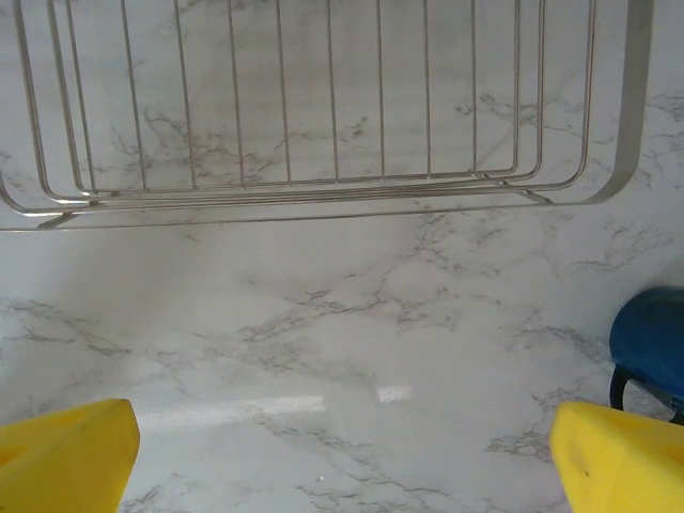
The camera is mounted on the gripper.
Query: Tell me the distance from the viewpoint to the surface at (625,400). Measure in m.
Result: 0.336 meters, roughly.
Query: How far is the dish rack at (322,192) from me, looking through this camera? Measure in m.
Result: The dish rack at (322,192) sits about 0.293 meters away.
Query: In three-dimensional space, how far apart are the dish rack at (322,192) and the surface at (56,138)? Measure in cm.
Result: The distance is about 17.9 centimeters.
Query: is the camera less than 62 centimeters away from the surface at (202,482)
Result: yes
